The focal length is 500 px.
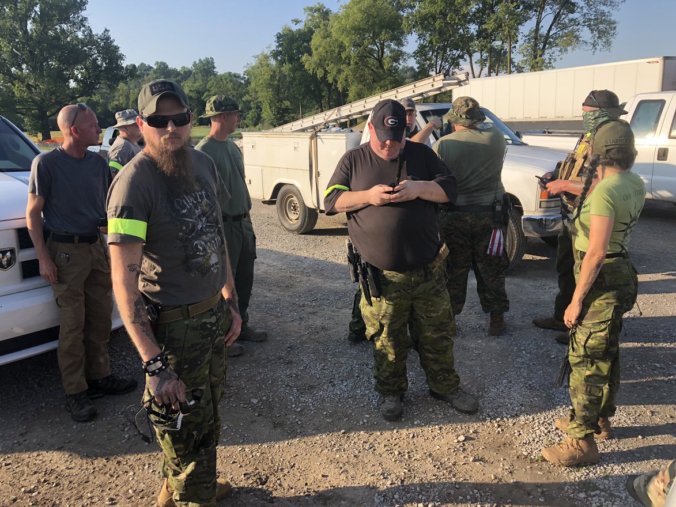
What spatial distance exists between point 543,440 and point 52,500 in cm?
286

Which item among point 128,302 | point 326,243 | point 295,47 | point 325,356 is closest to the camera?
point 128,302

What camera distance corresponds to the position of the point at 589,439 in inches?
114

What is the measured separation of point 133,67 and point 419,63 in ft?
97.9

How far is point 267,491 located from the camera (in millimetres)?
2776

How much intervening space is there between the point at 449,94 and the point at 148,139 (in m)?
33.8

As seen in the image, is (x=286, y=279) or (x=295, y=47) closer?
(x=286, y=279)

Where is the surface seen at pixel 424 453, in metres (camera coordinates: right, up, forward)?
(0.52, -1.21, 3.04)

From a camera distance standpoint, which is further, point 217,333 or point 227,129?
point 227,129

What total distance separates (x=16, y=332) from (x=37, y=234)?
2.16 ft

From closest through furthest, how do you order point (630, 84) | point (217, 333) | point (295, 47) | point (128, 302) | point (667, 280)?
point (128, 302) < point (217, 333) < point (667, 280) < point (630, 84) < point (295, 47)

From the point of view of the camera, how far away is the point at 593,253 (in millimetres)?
2705

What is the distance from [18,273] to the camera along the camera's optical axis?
3.44m

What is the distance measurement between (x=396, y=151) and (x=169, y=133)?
1.48 metres

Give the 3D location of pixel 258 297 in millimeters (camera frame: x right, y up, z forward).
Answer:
(-913, -506, 5787)

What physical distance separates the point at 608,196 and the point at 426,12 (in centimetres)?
4095

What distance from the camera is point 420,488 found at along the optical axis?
8.99ft

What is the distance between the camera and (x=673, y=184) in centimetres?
850

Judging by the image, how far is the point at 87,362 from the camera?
12.2ft

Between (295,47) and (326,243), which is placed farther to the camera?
(295,47)

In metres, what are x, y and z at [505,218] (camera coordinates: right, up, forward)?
(1.51, 0.32, 4.54)

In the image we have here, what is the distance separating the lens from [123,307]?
2.03 m

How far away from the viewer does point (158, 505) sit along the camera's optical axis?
267 centimetres
